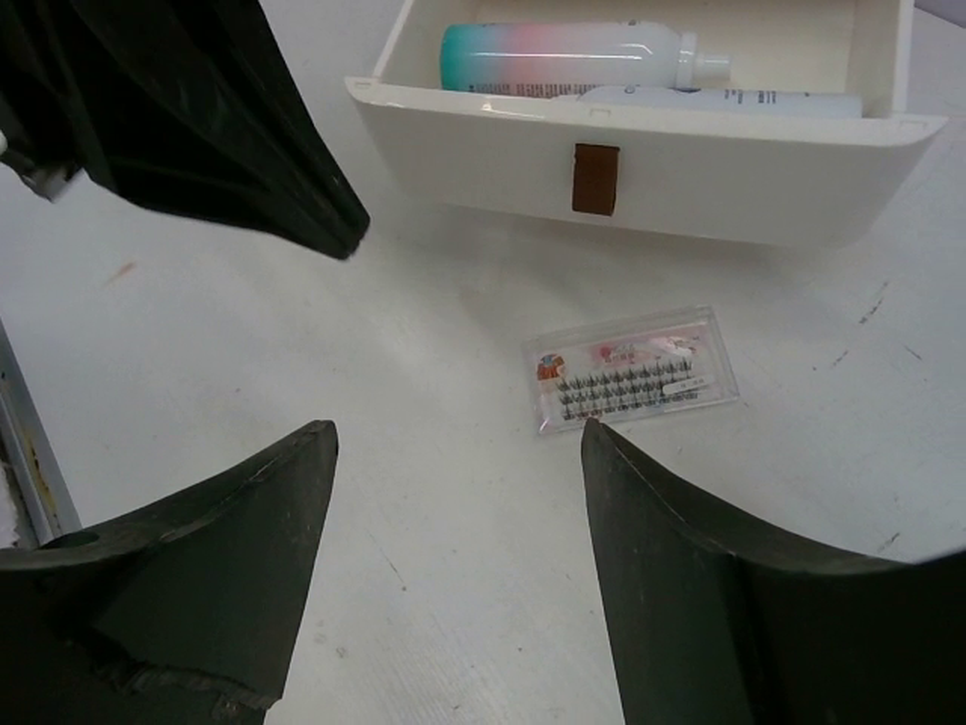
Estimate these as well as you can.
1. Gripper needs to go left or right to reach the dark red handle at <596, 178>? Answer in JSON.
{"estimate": "right"}
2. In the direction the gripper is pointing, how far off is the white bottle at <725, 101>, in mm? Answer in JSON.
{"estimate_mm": 191}
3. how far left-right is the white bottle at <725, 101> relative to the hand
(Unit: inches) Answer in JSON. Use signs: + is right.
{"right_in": 4.7}
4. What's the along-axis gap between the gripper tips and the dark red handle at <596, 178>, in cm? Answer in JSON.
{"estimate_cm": 16.8}
